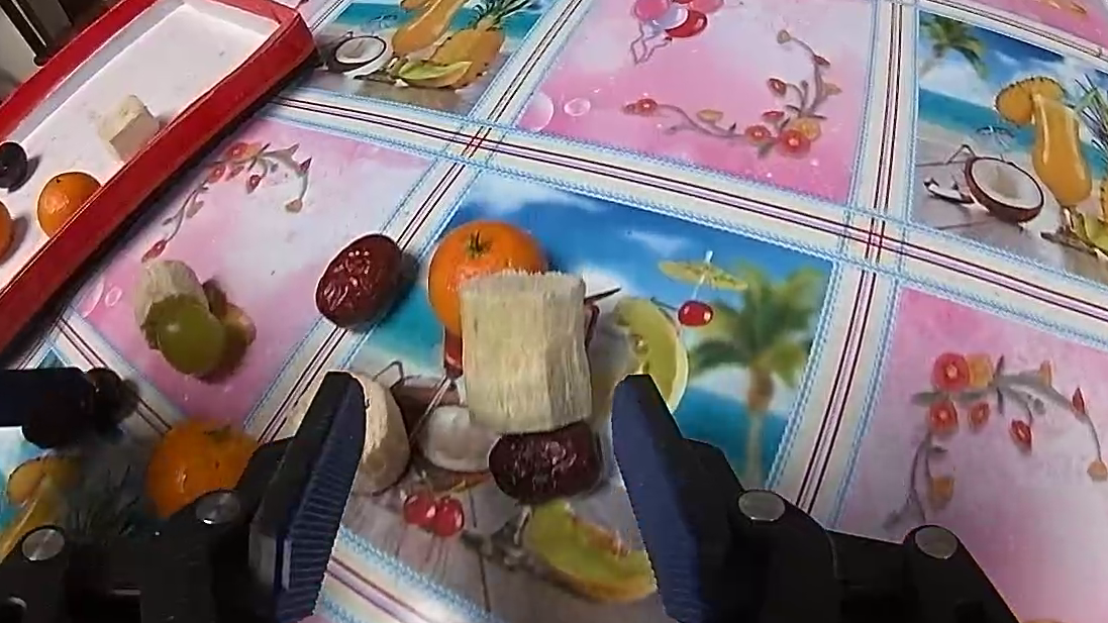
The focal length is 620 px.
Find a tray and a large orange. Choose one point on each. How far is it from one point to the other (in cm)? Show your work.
Tray: at (202, 50), depth ≈ 34.1 cm
Large orange: at (471, 250), depth ≈ 16.7 cm
Offset in the image plane ≈ 20.4 cm
Depth offset = 34.1 - 16.7 = 17.4 cm
Total distance = √(offset in the image plane² + depth offset²) = √(20.4² + 17.4²) = 26.8 cm
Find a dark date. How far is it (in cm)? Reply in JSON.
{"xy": [532, 465], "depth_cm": 13.9}
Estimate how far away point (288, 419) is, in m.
0.18
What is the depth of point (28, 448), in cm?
19.2
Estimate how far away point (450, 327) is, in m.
0.17
